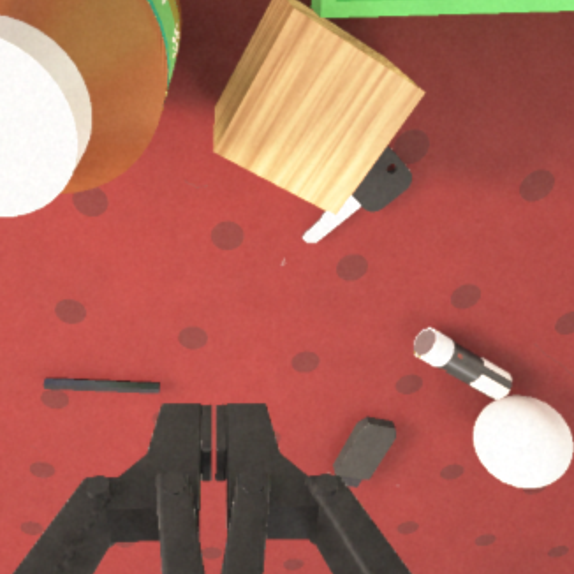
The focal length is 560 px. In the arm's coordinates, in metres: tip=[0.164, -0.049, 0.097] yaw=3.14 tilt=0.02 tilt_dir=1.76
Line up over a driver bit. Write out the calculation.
Driver bit: pixel (101, 384)
Spot straight below the gripper: (214, 224)
Error right in the picture ≈ -0.054 m
Error up in the picture ≈ -0.082 m
Picture right, in the arm's axes = (cos(yaw), sin(yaw)) = (cos(3.14), sin(3.14)) = (-1.000, 0.002)
Picture up, in the arm's axes = (-sin(yaw), cos(yaw)) = (-0.002, -1.000)
Move = error right * picture right + error up * picture up = -0.054 * (-1.000, 0.002) + (-0.082) * (-0.002, -1.000) = (0.054, 0.082) m
New position = tip + move = (0.164, -0.049) + (0.054, 0.082) = (0.218, 0.033) m
Length of the move = sqrt(0.054^2 + 0.082^2) = 0.098 m
Lined up already (within 0.02 m)? 0.098 >= 0.02, so no
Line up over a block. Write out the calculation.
Block: pixel (310, 106)
Spot straight below the gripper: (214, 224)
Error right in the picture ≈ 0.027 m
Error up in the picture ≈ 0.060 m
Picture right, in the arm's axes = (cos(yaw), sin(yaw)) = (cos(3.14), sin(3.14)) = (-1.000, 0.002)
Picture up, in the arm's axes = (-sin(yaw), cos(yaw)) = (-0.002, -1.000)
Move = error right * picture right + error up * picture up = 0.027 * (-1.000, 0.002) + 0.060 * (-0.002, -1.000) = (-0.027, -0.060) m
New position = tip + move = (0.164, -0.049) + (-0.027, -0.060) = (0.137, -0.109) m
Length of the move = sqrt((-0.027)^2 + (-0.060)^2) = 0.066 m
Lined up already (within 0.02 m)? 0.066 >= 0.02, so no
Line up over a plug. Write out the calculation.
Plug: pixel (365, 449)
Spot straight below the gripper: (214, 224)
Error right in the picture ≈ 0.078 m
Error up in the picture ≈ -0.127 m
Picture right, in the arm's axes = (cos(yaw), sin(yaw)) = (cos(3.14), sin(3.14)) = (-1.000, 0.002)
Picture up, in the arm's axes = (-sin(yaw), cos(yaw)) = (-0.002, -1.000)
Move = error right * picture right + error up * picture up = 0.078 * (-1.000, 0.002) + (-0.127) * (-0.002, -1.000) = (-0.078, 0.127) m
New position = tip + move = (0.164, -0.049) + (-0.078, 0.127) = (0.086, 0.078) m
Length of the move = sqrt((-0.078)^2 + 0.127^2) = 0.149 m
Lined up already (within 0.02 m)? 0.149 >= 0.02, so no
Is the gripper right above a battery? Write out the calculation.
Battery: pixel (462, 363)
Spot straight below the gripper: (214, 224)
Error right in the picture ≈ 0.111 m
Error up in the picture ≈ -0.062 m
Picture right, in the arm's axes = (cos(yaw), sin(yaw)) = (cos(3.14), sin(3.14)) = (-1.000, 0.002)
Picture up, in the arm's axes = (-sin(yaw), cos(yaw)) = (-0.002, -1.000)
Move = error right * picture right + error up * picture up = 0.111 * (-1.000, 0.002) + (-0.062) * (-0.002, -1.000) = (-0.111, 0.062) m
New position = tip + move = (0.164, -0.049) + (-0.111, 0.062) = (0.053, 0.013) m
Length of the move = sqrt((-0.111)^2 + 0.062^2) = 0.127 m
Lined up (within 0.02 m)? 0.127 >= 0.02, so no
